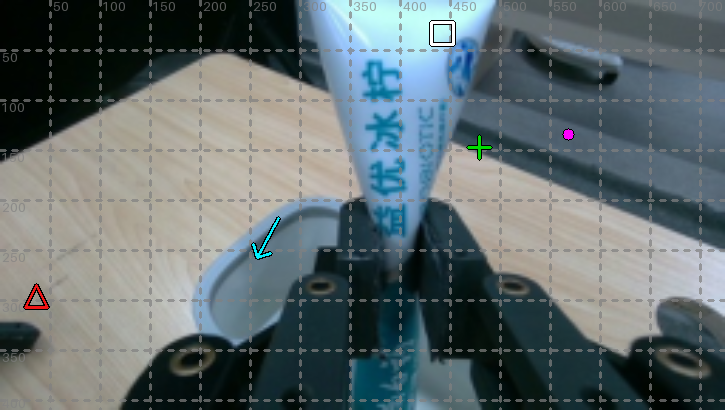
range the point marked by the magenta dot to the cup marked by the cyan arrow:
56 inches
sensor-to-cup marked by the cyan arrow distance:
6 inches
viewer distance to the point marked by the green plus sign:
50 inches
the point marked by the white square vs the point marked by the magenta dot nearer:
The point marked by the white square
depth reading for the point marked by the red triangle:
10 inches
